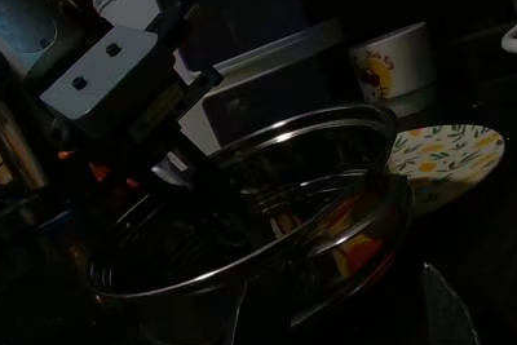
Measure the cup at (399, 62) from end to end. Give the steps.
Real span ~ 7.7 cm
Edges: (357, 77), (430, 52)
Span in pixels = sqrt((430 - 357)**2 + (77 - 52)**2) = 77 px
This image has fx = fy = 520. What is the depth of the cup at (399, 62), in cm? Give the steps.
Distance = focal length * real span / span in pixels = 520 * 7.7 / 77 = 52.0 cm
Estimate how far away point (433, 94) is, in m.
0.530
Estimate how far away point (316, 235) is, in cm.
19.0
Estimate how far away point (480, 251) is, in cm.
27.3
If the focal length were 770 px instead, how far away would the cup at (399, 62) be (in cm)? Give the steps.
Distance = focal length * real span / span in pixels = 770 * 7.7 / 77 = 77.0 cm
